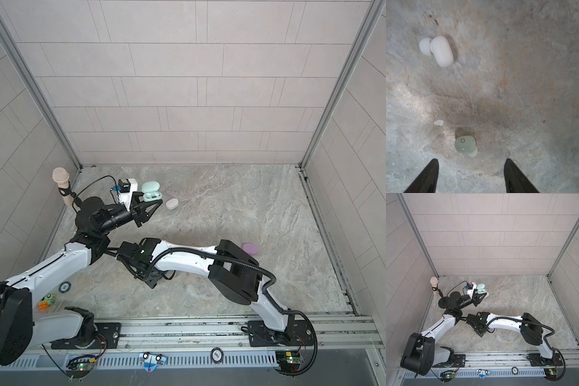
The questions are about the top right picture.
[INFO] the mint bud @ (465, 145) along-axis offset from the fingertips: 2.3 cm.
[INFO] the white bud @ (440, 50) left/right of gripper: Left.
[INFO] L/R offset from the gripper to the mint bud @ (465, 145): Left: 0.6 cm.
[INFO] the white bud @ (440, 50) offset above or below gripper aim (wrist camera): Up: 8.2 cm.
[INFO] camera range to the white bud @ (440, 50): 8.7 cm.
